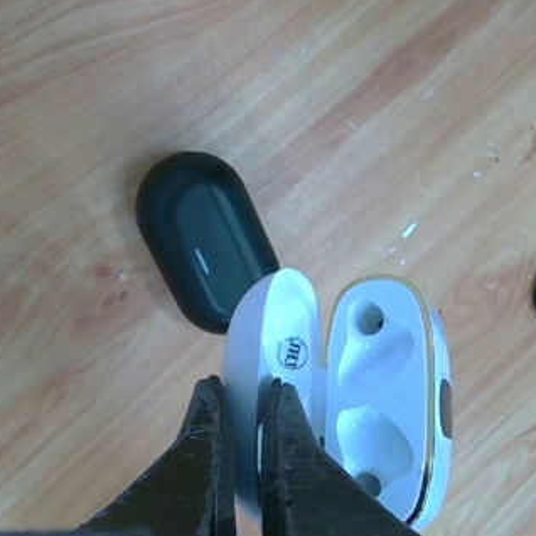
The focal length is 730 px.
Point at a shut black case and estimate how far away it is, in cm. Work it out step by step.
Location: (204, 238)
Opposite edges: (156, 264), (257, 213)
Size in pixels = sqrt((257 - 156)^2 + (264 - 213)^2) = 113 px
Actual size: about 3.9 cm
Distance = focal length * actual size / size in pixels = 730 * 3.9 / 113 = 25.2 cm
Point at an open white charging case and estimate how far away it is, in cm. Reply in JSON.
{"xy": [381, 390], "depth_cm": 14.8}
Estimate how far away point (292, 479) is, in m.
0.09
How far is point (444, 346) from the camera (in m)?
0.15
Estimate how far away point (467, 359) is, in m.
0.33
